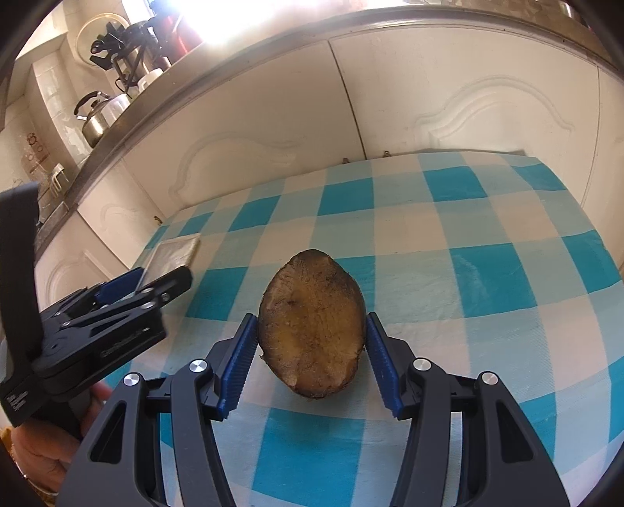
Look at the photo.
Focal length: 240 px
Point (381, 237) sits 184 millimetres from the camera.
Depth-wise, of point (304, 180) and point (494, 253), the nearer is point (494, 253).
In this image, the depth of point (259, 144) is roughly 285 millimetres.
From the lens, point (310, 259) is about 132 millimetres away.
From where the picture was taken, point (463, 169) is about 205 millimetres away.
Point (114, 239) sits 540 millimetres from the camera.
